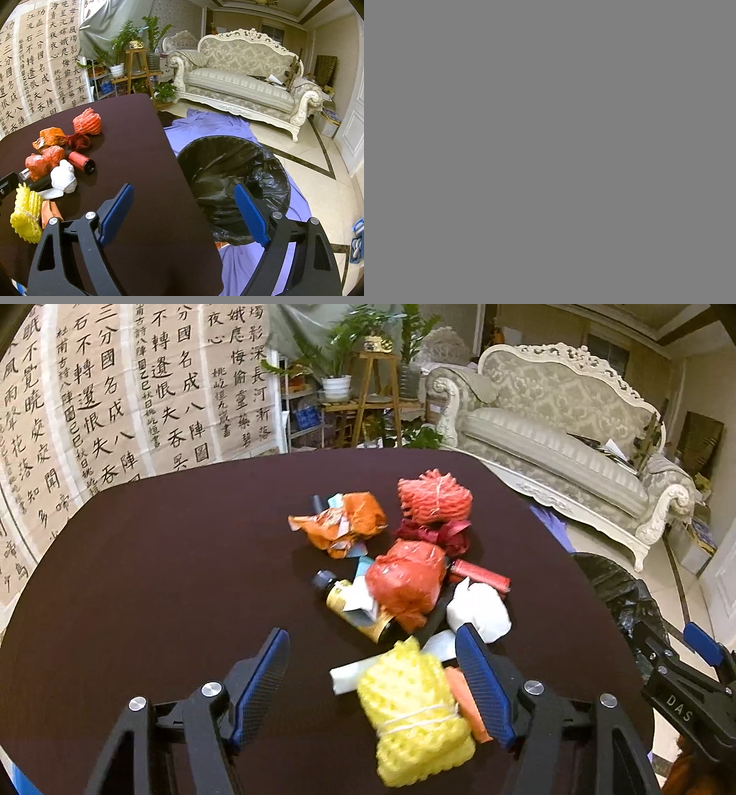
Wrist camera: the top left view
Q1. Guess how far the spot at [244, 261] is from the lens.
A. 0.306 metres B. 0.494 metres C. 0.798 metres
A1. B

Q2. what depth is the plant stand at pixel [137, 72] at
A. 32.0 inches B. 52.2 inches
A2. B

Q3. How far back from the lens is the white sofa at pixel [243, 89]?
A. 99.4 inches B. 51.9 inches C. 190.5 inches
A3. B

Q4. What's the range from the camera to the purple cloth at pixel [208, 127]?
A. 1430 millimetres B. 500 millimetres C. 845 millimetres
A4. A

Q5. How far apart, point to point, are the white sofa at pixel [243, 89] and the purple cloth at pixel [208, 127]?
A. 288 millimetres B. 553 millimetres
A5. B

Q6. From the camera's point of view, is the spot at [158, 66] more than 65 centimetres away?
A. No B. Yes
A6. B

